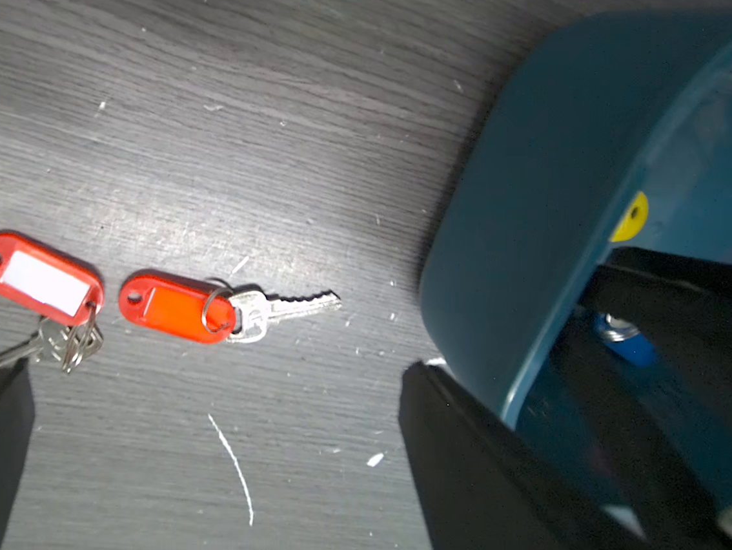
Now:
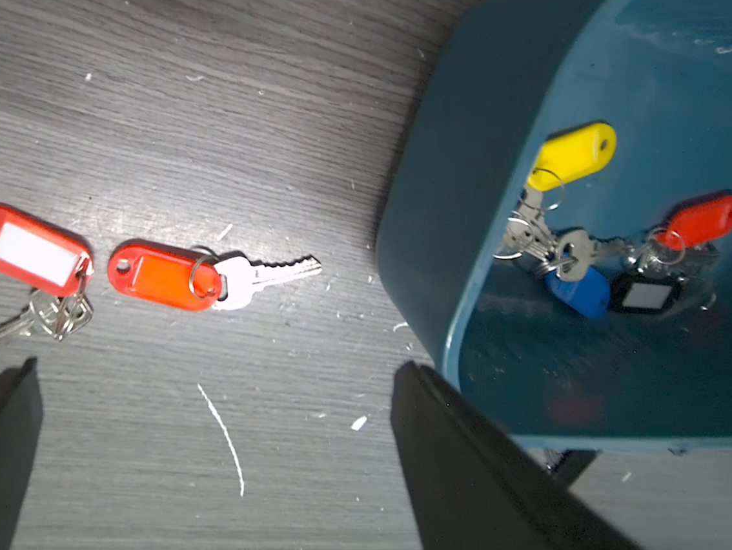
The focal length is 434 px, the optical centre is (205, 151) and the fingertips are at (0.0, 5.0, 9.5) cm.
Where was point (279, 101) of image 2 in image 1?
[302, 132]
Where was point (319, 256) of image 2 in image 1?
[339, 292]
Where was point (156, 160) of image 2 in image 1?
[171, 191]
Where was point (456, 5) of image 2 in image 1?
[498, 34]
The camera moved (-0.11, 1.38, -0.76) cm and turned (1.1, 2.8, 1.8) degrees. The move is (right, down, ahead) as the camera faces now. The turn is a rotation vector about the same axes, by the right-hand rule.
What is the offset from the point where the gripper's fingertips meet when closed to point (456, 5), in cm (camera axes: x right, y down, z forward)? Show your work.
In image 1: (498, 34)
Lens distortion: small, but non-square pixels can throw off triangulation
Depth by eye ≈ 17.2 cm
Right of the camera ≈ 9.9 cm
Down from the camera ≈ -5.4 cm
From the fingertips = (right, down, depth) − fingertips = (9.9, -5.4, 17.2) − (0.0, 5.0, 9.5) = (9.9, -10.4, 7.7) cm
Between the fingers? no
